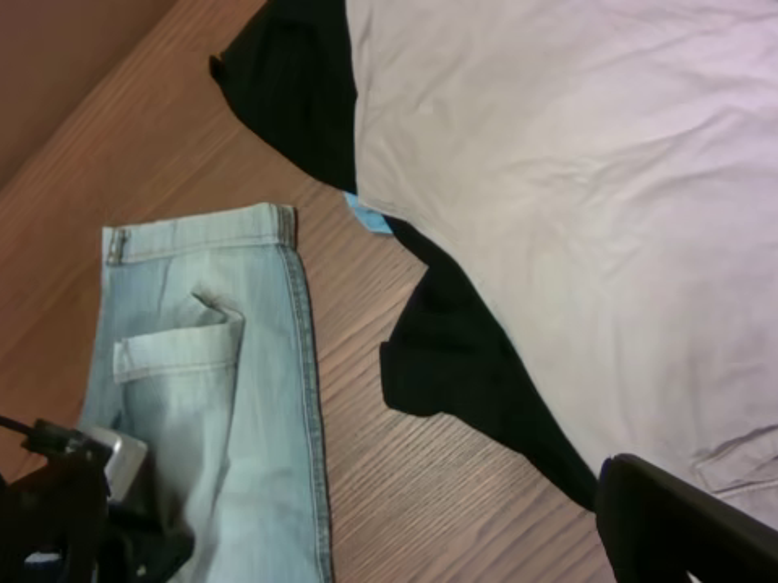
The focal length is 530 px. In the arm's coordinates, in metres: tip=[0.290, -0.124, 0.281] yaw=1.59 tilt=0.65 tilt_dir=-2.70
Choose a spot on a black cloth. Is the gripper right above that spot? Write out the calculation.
Black cloth: pixel (454, 373)
Where the gripper would land: (474, 402)
Gap right in the picture ~ -0.013 m
Gap up in the picture ~ 0.019 m
Picture right, in the arm's axes = (cos(yaw), sin(yaw)) = (cos(1.59), sin(1.59)) = (-0.019, 1.000)
Picture up, in the arm's axes = (-sin(yaw), cos(yaw)) = (-1.000, -0.019)
Move = gap right * picture right + gap up * picture up = -0.013 * (-0.019, 1.000) + 0.019 * (-1.000, -0.019) = (-0.019, -0.013) m
New position = tip + move = (0.290, -0.124) + (-0.019, -0.013) = (0.271, -0.137) m
Length of the move = sqrt((-0.019)**2 + (-0.013)**2) = 0.023 m
Lined up (within 0.02 m)? 0.023 >= 0.02, so no
